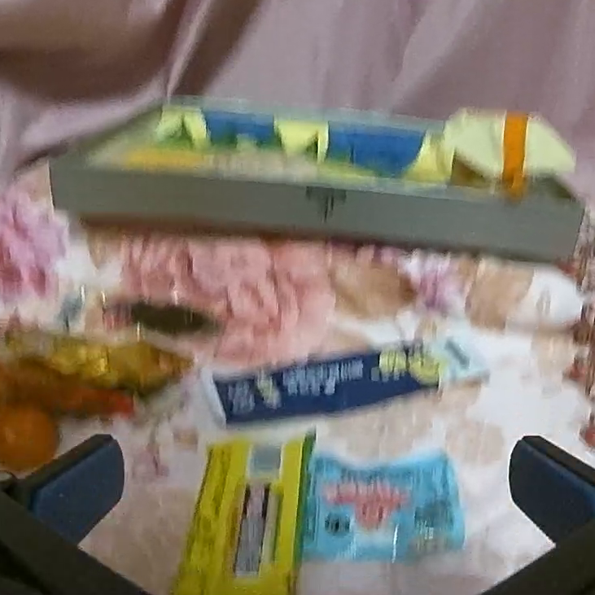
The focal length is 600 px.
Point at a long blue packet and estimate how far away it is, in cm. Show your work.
Location: (345, 382)
Opposite edges: (215, 404), (482, 360)
Size in the image = √((482 - 215)² + (404 - 360)²) = 271 px
Physical size ≈ 16.6 cm
Depth = focal length × physical size / size in the image = 600 × 16.6 / 271 = 36.8 cm
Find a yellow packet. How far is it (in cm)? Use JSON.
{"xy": [247, 520], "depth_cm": 25.4}
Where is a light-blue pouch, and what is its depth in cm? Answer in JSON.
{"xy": [382, 508], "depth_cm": 27.2}
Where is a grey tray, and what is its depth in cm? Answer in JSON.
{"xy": [312, 211], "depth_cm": 36.3}
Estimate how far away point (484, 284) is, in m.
0.378
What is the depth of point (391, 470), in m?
0.305
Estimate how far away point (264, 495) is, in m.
0.266
